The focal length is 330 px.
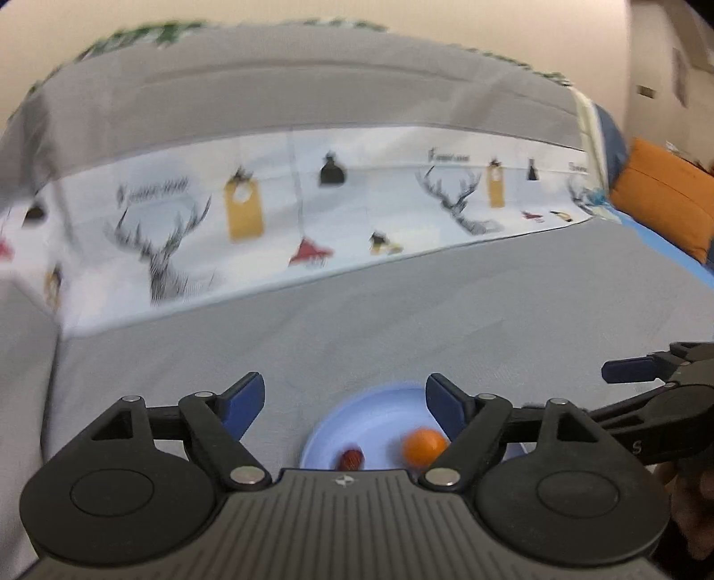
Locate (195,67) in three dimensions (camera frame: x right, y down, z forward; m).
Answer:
(-0.266, -0.403, 0.429)

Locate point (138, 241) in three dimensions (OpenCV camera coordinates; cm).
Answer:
(-35.5, -10.0, 47.7)

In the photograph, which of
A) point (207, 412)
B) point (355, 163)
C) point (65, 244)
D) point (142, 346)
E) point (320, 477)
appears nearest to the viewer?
point (320, 477)

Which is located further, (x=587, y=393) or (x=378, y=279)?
(x=378, y=279)

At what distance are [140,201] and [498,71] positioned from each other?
91.0 cm

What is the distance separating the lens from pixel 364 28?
59.9 cm

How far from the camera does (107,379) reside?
0.311 m

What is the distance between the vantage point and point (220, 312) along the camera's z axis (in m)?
0.435

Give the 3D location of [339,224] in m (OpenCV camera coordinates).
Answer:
(-0.019, -0.141, 0.611)

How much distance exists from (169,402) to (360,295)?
294 mm

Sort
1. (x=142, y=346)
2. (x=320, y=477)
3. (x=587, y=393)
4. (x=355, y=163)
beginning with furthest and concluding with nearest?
1. (x=355, y=163)
2. (x=142, y=346)
3. (x=587, y=393)
4. (x=320, y=477)

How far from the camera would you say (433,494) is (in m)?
0.056

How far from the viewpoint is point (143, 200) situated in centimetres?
46.4

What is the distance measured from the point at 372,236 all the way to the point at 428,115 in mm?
312

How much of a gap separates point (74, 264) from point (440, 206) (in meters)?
0.748

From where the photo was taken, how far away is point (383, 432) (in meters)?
0.289

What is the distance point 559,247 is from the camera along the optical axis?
0.667 meters

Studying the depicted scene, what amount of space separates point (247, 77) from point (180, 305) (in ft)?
1.339

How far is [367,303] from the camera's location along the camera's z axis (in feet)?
1.531

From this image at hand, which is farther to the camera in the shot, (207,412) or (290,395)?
(290,395)

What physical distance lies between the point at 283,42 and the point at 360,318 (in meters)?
0.529

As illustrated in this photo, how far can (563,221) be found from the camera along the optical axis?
2.657 feet
